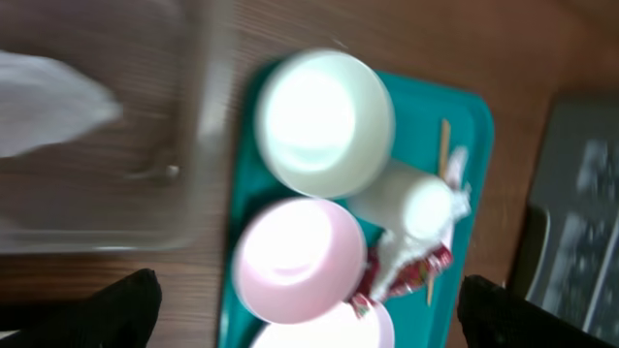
Measured from the camera, the closer of the spot at column 558, row 43 and the spot at column 260, row 156 is the spot at column 260, row 156.
The spot at column 138, row 235 has a depth from the camera of 0.27 m.
The spot at column 260, row 156 and the spot at column 320, row 70 sit about 0.09 m from each other.
A straight line from the spot at column 41, row 193 to the spot at column 494, row 206 would be 0.50 m long.
In the real scene, the spot at column 558, row 43 and the spot at column 138, row 235 are separated by 0.56 m, point to point.
Relative to the camera, the spot at column 494, row 206 sits at a depth of 0.44 m.
Of the two, the spot at column 41, row 193 and the spot at column 591, row 248, the farther is the spot at column 591, row 248.
